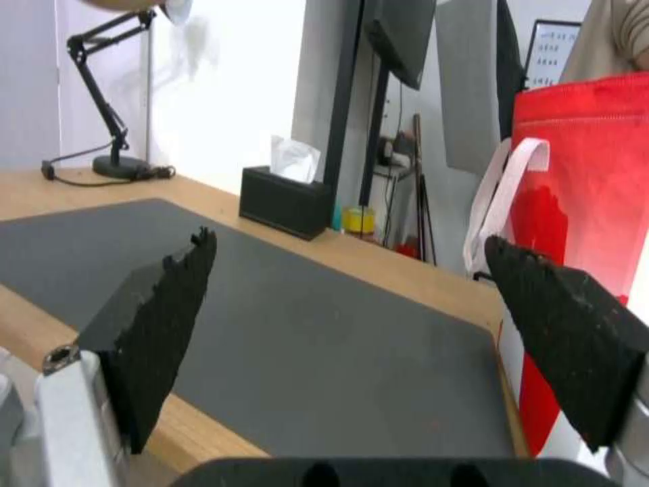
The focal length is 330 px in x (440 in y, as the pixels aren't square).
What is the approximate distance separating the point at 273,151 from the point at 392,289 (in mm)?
410

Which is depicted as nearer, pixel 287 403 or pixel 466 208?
pixel 287 403

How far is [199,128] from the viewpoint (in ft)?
3.517

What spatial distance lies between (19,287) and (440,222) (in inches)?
119.28

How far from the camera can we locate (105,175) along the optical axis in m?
0.898

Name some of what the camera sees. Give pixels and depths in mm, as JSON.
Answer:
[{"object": "black tissue box", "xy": [286, 200], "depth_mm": 796}]

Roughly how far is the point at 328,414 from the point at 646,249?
30.0 centimetres

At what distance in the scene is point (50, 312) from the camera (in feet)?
1.331

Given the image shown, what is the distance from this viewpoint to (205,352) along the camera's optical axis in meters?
0.400

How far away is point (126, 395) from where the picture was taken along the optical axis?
7.6cm

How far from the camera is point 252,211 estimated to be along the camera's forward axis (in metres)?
0.835

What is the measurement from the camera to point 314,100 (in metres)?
1.023

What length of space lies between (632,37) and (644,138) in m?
0.753

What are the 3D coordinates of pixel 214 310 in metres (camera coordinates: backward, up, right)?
(-0.476, -0.073, -0.159)

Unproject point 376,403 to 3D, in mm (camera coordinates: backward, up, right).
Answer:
(-384, -141, 61)

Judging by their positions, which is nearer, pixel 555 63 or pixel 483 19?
pixel 483 19

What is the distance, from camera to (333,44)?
1.056 metres

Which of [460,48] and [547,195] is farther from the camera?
[460,48]
